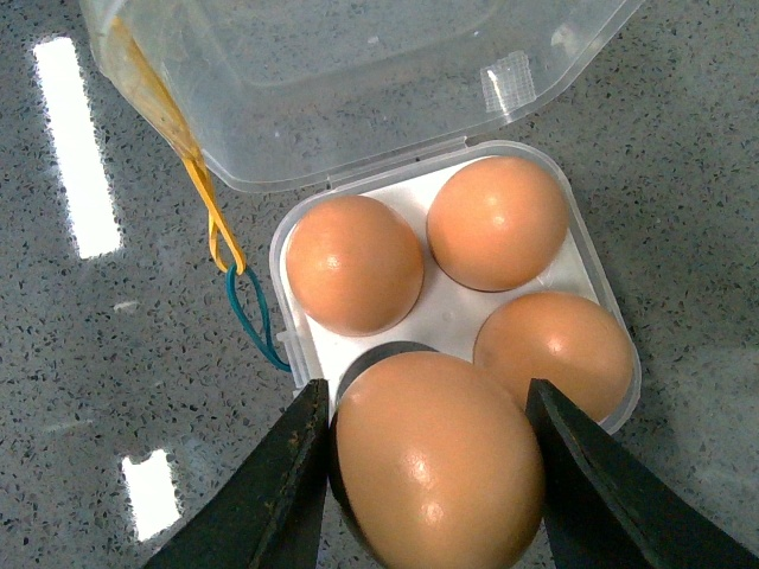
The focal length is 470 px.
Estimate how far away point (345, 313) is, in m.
0.135
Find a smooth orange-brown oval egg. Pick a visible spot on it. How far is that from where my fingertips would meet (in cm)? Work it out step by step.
Where the fingertips would meet: pixel (417, 396), depth ~ 10.0 cm
Smooth orange-brown oval egg: pixel (435, 473), depth ~ 7.7 cm
Ahead = object depth - fingertip depth = 7.7 - 10.0 = -2.3 cm
Right of the fingertips ~ 0.1 cm
Down from the fingertips ~ 0.7 cm
Total distance = sqrt(ahead**2 + right**2 + down**2) = sqrt((-2.3)**2 + 0.1**2 + 0.7**2) = 2.4 cm
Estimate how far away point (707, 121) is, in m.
0.200
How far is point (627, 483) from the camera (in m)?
0.069
